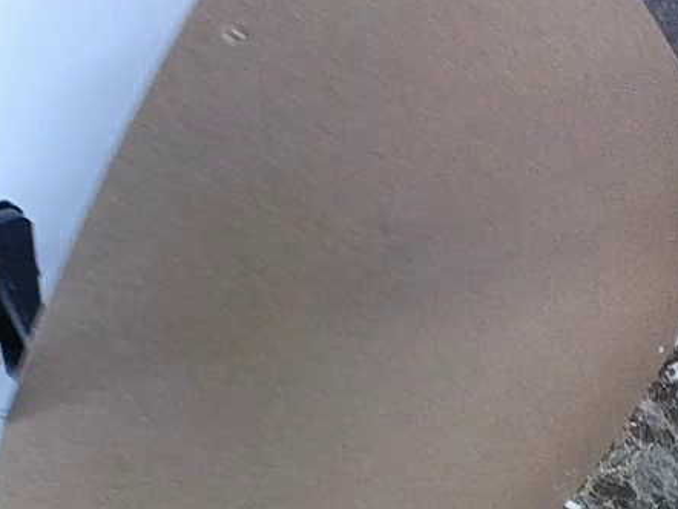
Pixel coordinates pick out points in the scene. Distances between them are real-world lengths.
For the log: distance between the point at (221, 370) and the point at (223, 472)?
roughly 4.0 centimetres
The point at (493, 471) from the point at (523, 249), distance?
I get 10.8 centimetres.
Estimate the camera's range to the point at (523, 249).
It's roughly 18.4 centimetres from the lens.
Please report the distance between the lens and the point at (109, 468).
Depth: 14.1 centimetres.
